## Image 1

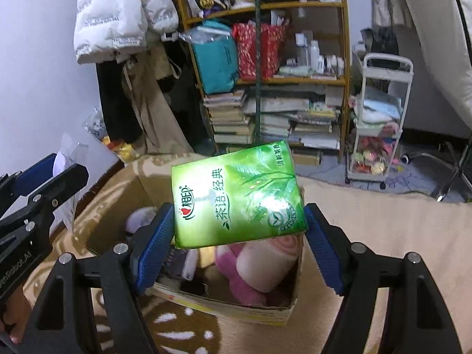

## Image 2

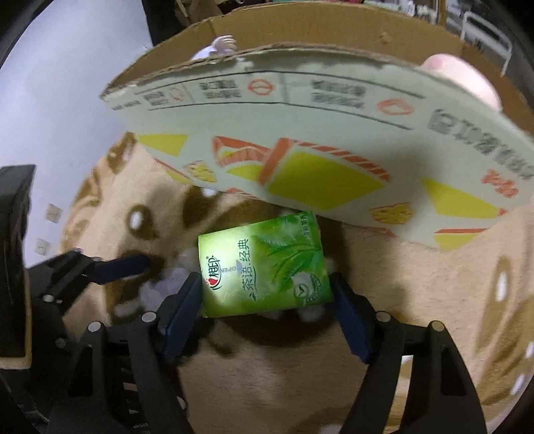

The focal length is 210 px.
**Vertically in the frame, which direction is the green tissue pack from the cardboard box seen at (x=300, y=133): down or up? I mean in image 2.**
down

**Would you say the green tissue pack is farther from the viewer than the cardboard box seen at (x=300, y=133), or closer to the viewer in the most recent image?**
farther

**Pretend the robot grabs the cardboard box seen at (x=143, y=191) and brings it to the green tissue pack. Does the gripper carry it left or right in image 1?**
right

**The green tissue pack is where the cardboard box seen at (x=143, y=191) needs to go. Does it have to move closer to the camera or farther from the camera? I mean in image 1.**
closer

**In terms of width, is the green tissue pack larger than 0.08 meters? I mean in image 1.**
No

